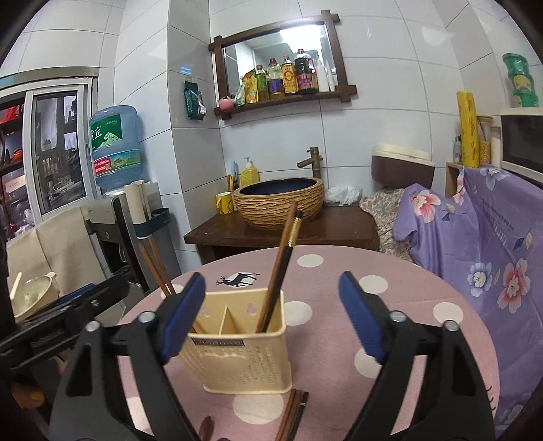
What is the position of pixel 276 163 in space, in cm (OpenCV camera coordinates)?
(2.4, -30.1, 111.0)

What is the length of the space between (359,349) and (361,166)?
2.992ft

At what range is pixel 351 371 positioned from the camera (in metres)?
0.233

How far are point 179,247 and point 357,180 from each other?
98.3 centimetres

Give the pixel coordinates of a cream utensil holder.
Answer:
[238, 343]

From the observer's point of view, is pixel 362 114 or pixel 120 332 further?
pixel 362 114

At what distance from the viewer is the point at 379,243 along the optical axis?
608mm

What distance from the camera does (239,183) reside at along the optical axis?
1158 mm

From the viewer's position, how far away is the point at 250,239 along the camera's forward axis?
75.7 cm

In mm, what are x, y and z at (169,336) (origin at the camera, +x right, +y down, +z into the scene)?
(-41, 47, 67)

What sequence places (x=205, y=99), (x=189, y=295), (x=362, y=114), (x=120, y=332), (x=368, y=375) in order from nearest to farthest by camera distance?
(x=120, y=332), (x=189, y=295), (x=368, y=375), (x=362, y=114), (x=205, y=99)

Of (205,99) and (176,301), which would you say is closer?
(176,301)

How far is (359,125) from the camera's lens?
0.908 m

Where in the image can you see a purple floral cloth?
[482, 244]

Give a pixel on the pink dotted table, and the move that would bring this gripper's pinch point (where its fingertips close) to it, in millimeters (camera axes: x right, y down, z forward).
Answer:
(322, 288), offset (111, 119, 311)

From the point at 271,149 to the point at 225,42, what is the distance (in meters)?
0.747

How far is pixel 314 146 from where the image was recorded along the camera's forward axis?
1.016 m

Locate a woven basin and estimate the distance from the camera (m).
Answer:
(280, 202), 0.723 m

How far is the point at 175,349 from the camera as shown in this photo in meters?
0.068

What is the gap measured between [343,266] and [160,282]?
43.0cm

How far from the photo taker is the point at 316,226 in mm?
776
